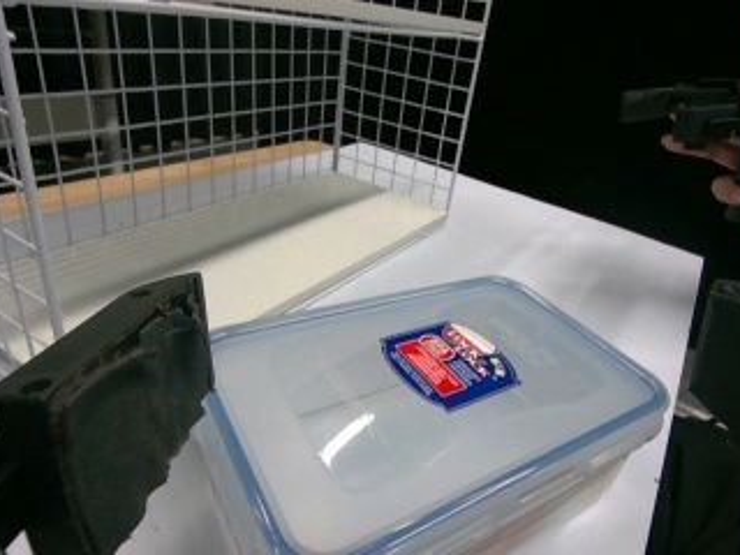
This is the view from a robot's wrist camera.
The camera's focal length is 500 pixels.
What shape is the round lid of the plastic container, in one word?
Rectangular
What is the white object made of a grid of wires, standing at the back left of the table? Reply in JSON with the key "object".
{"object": "wire rack"}
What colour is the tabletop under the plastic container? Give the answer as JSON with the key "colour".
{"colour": "white"}
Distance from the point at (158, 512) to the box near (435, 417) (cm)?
12.4 centimeters
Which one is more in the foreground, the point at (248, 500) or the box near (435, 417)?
the point at (248, 500)
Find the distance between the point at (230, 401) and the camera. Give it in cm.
19.3 centimeters
